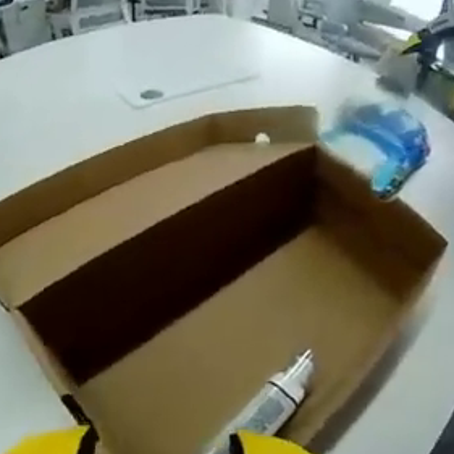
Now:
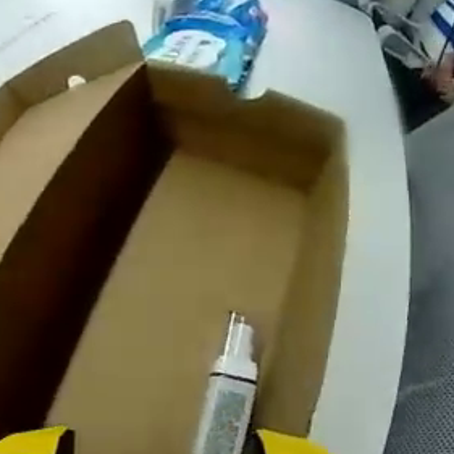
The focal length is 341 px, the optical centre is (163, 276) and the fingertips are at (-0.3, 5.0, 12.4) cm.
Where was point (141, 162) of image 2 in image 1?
[283, 220]
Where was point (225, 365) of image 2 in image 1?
[283, 381]
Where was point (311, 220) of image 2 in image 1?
[392, 315]
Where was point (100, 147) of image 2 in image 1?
[258, 194]
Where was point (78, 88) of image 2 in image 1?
[261, 143]
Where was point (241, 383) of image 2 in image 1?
[287, 399]
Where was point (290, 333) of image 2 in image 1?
[340, 387]
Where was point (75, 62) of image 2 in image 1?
[266, 123]
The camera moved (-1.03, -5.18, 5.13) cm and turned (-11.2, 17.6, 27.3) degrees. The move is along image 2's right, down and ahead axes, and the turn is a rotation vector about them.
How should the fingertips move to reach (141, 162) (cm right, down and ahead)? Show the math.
In image 1: (283, 220)
Lens distortion: too large to triangulate
Depth by eye ≈ 26.7 cm
Right of the camera ≈ -1.8 cm
Down from the camera ≈ -9.3 cm
From the fingertips = (right, down, depth) − fingertips = (-1.8, -9.3, 26.7) − (-0.3, 5.0, 12.4) = (-1.5, -14.3, 14.3) cm
If I closed now, would that point be between the fingertips? no
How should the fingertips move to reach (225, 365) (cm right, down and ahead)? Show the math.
In image 1: (283, 381)
Lens distortion: significant, but it mostly cancels in the depth
Without the rotation = (283, 381) rotated by (11.2, -17.6, -27.3) degrees = (191, 272)
Parallax in y = 272 − 365 = -93 px
Pixels from centre = 272 − 276 = -4 px
Depth = (focal length × move down − pixels from centre × move ahead) ÷ parallax = (341 × (-5.18) − (-4) × 5.13) ÷ (-93) = (-1766.38 − (-20.52)) ÷ (-93) = -1745.86 ÷ (-93) = 18.8 cm
Right of the camera ≈ 3.6 cm
Down from the camera ≈ 5.1 cm
From the fingertips = (right, down, depth) − fingertips = (3.6, 5.1, 18.8) − (-0.3, 5.0, 12.4) = (3.9, 0.1, 6.4) cm
If I closed now, would that point be between the fingertips? no
